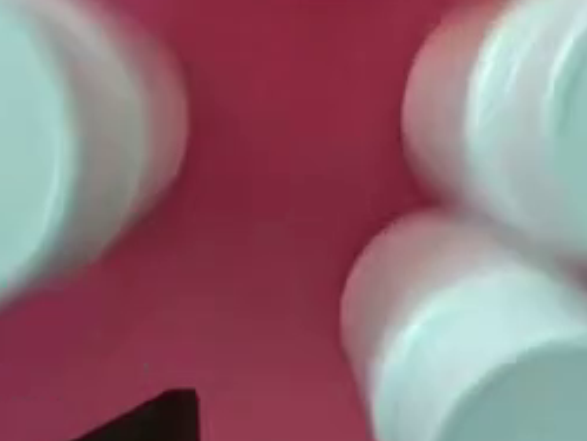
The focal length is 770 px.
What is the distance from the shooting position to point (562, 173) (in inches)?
3.09

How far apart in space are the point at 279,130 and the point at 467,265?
0.059 m

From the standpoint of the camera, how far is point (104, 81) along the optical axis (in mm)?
92

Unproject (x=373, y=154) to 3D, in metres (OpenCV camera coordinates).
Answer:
(0.016, -0.013, 0.151)

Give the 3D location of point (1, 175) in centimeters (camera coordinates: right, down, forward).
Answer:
(-2.8, -0.4, 7.8)

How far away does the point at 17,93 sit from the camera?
7.7 cm

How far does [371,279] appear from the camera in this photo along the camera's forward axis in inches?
5.19

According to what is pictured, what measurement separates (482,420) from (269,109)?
0.084 meters

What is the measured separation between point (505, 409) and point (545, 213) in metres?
0.022

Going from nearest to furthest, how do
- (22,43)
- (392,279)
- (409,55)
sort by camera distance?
(22,43)
(392,279)
(409,55)

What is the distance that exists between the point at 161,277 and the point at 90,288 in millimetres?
14

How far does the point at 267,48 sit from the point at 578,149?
8.0cm

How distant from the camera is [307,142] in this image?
0.150m

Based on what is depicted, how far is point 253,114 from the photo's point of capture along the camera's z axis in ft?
0.489

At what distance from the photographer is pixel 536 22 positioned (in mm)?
87

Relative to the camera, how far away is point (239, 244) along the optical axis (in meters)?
0.153

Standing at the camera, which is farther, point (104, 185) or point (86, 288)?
point (86, 288)

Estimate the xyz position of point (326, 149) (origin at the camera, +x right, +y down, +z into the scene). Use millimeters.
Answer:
(7, -13, 150)

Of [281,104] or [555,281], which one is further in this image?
[281,104]

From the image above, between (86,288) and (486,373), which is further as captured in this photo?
(86,288)

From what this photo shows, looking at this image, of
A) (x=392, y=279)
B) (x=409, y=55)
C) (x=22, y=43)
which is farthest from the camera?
(x=409, y=55)

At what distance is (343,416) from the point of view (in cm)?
15.8

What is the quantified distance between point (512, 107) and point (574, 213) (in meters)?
0.014
